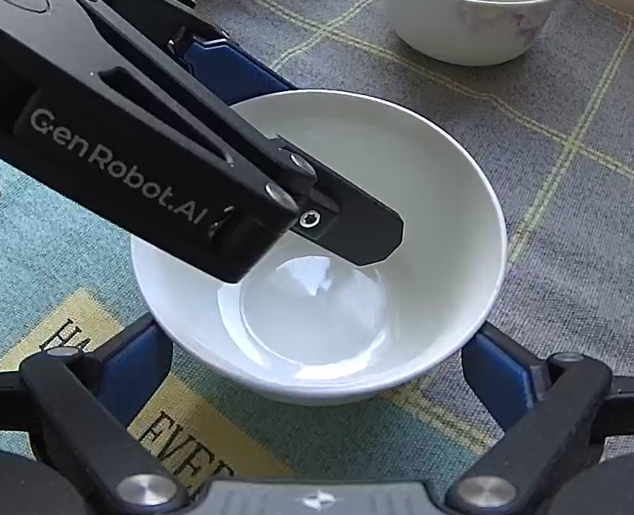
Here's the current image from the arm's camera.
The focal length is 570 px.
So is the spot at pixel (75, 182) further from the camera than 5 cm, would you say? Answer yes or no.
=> yes
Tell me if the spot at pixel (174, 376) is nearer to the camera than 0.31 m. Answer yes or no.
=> yes
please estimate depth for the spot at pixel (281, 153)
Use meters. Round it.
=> 0.12 m
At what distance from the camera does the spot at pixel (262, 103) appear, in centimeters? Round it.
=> 17 cm
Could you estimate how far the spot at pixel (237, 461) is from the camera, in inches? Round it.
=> 7 in
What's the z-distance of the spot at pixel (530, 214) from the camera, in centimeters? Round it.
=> 23 cm
